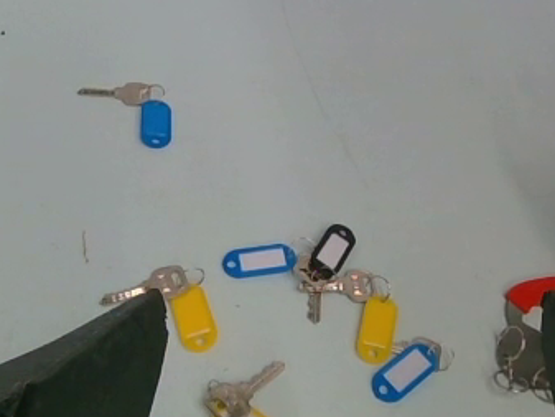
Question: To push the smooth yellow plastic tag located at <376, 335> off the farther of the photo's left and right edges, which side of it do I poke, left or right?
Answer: right

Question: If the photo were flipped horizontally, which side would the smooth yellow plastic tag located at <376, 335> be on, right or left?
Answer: left

